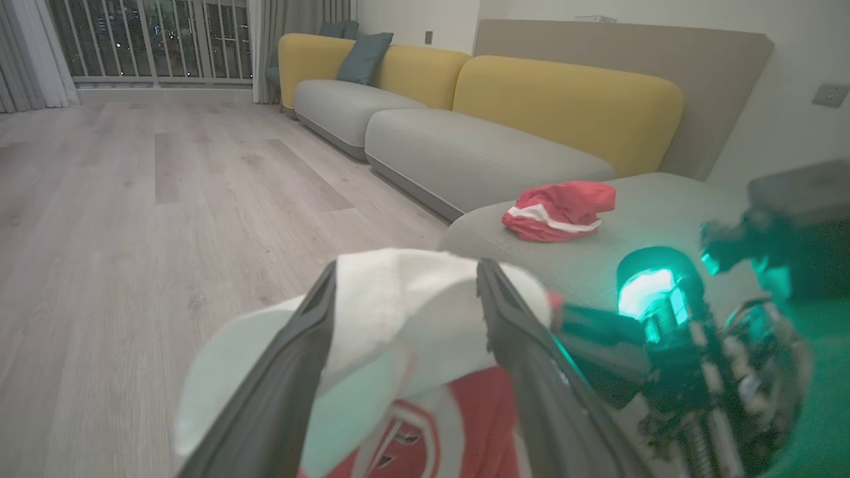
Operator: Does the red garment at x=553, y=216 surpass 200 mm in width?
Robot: No
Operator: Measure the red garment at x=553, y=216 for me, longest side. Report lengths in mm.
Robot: 200
